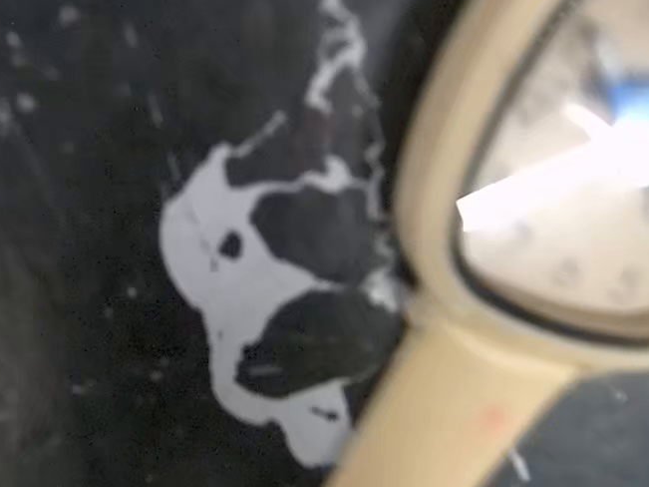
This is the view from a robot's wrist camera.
How long would a straight line from the spot at column 267, row 136 to the spot at column 217, row 315 be? Give it in m. Format: JSON
Answer:
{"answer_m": 0.019}
Tell me the distance from the camera to the spot at column 124, row 297. Give it in m. Format: JSON
Answer:
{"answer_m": 0.069}
How far does the spot at column 419, row 357 sit from the spot at column 124, row 297? Give it in m. Format: JSON
Answer:
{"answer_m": 0.033}
Depth estimate for the spot at column 156, row 245, please. Give it in m. Format: JSON
Answer:
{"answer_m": 0.068}
